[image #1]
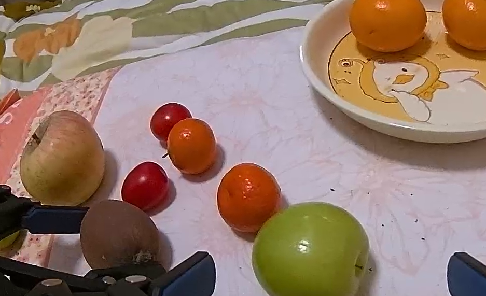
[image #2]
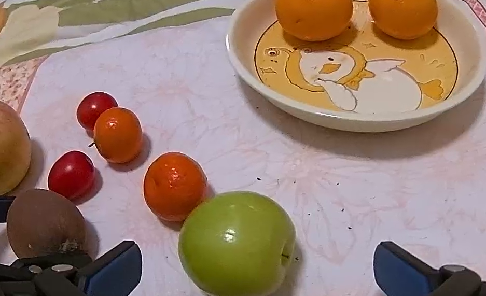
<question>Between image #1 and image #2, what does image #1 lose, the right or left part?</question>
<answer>right</answer>
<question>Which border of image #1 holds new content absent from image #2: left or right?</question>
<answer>left</answer>
